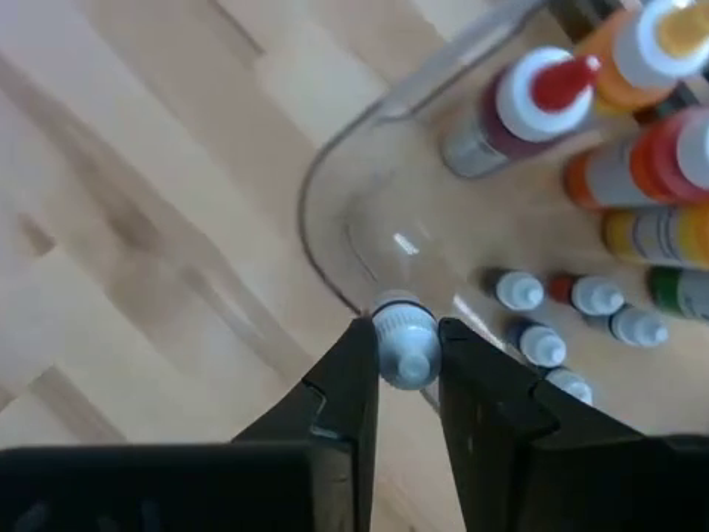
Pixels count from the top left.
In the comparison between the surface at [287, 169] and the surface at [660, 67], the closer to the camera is the surface at [660, 67].
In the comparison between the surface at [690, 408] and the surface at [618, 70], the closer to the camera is the surface at [618, 70].
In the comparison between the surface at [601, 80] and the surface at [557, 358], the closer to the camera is the surface at [601, 80].
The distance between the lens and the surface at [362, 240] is 25 cm.
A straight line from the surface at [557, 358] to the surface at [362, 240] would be 12 cm long.
